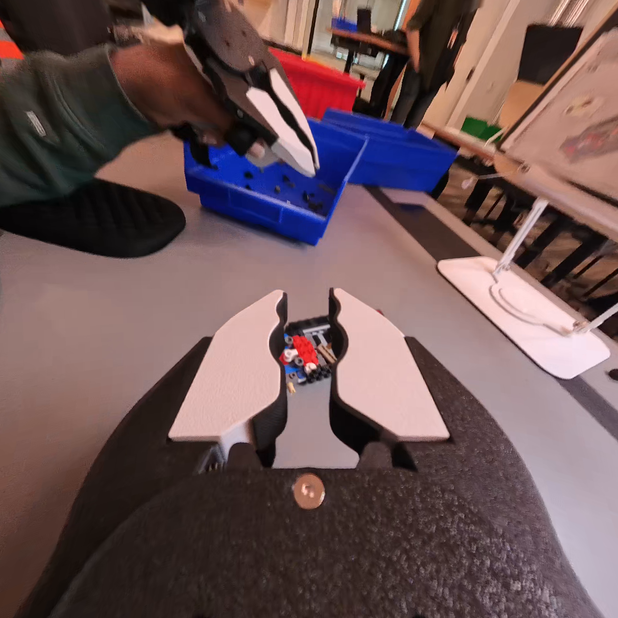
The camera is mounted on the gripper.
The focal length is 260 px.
Q1. What is the distance between the camera and pixel <162, 404>? A rough figure will do. Reply in plain English.
A1. It's 7 centimeters away.

Q2. does the camera sit more than 200 centimeters from pixel <580, 3>
A2. Yes.

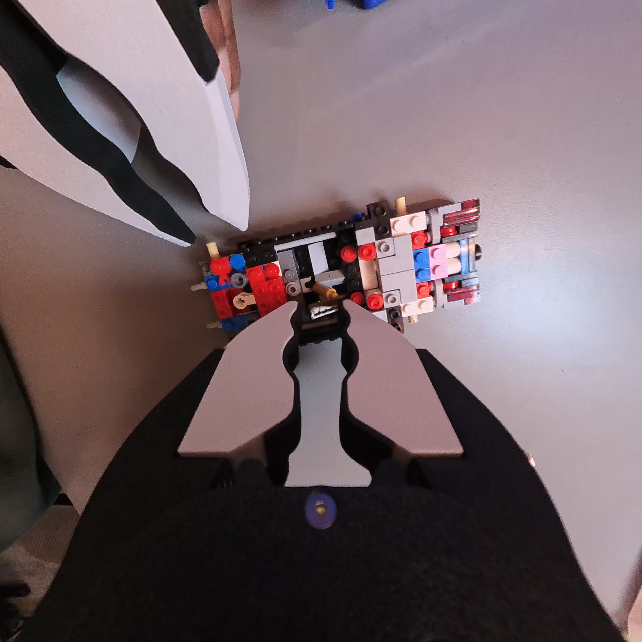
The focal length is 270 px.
Q3. What is the distance between the camera and pixel <158, 363>? A rough figure will do. Reply in plain English.
A3. It's 18 centimeters away.

Q4. does the camera sit more than 17 centimeters from pixel <436, 413>
A4. No.

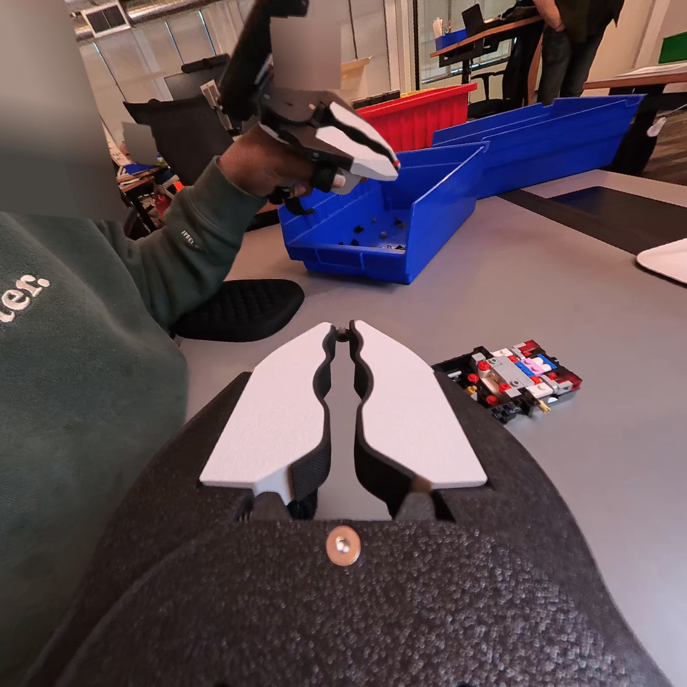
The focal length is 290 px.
Q5. What is the distance between the camera and pixel <367, 389>? A rough figure will do. Reply in plain English.
A5. It's 9 centimeters away.

Q6. does the camera sit more than 3.5 centimeters from pixel <419, 463>
A6. Yes.

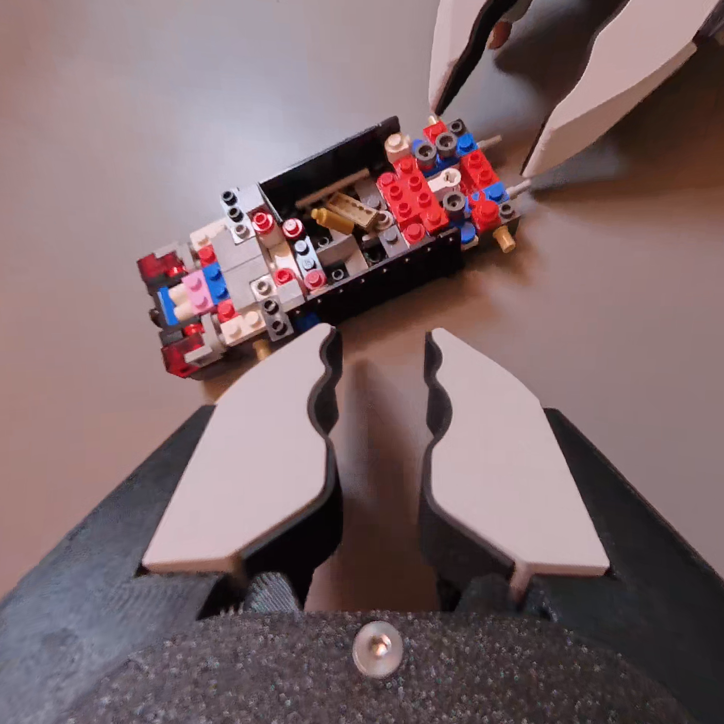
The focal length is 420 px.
Q7. What is the distance between the camera and pixel <668, 326>? A rough figure will do. Reply in plain English.
A7. It's 14 centimeters away.

Q8. does the camera sit more than 10 centimeters from pixel <203, 516>
A8. No.

